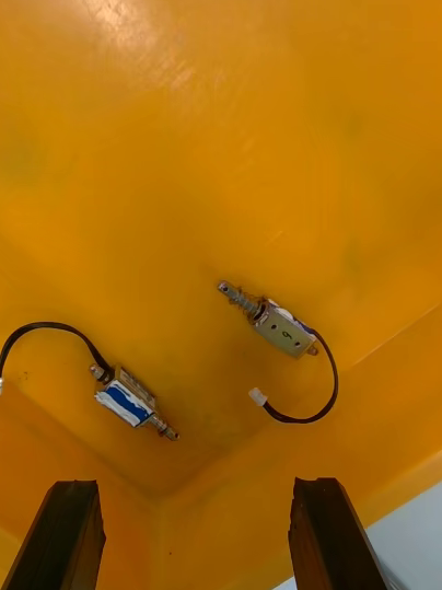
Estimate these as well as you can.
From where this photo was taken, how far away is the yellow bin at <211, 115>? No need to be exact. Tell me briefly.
Looking through the camera, the yellow bin at <211, 115> is about 7 inches away.
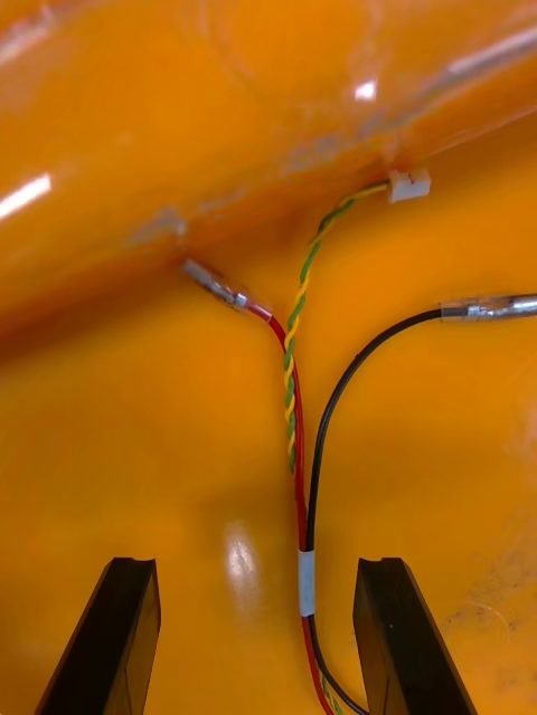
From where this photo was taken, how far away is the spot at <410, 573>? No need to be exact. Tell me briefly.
Looking through the camera, the spot at <410, 573> is about 4 inches away.
